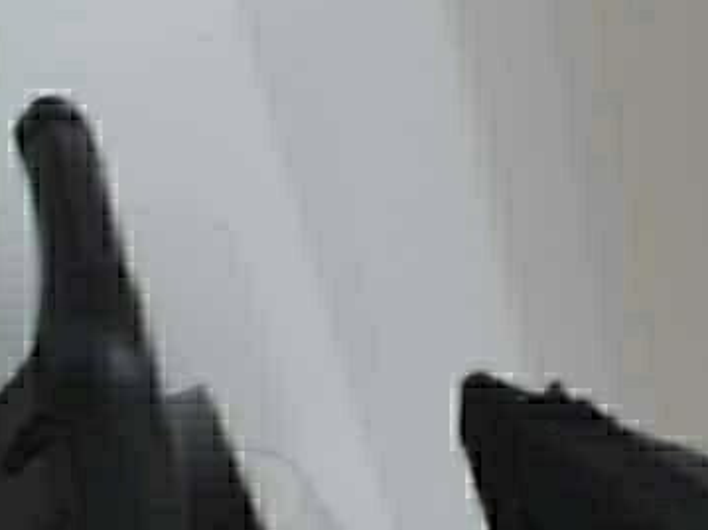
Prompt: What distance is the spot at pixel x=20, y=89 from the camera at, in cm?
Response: 39.0 centimeters

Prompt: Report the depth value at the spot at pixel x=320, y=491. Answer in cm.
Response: 43.0 centimeters

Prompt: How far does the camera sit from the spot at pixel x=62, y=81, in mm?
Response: 390 millimeters

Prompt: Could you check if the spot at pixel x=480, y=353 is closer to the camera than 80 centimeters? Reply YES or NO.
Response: YES

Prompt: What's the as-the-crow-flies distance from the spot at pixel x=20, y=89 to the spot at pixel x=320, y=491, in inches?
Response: 6.3 inches

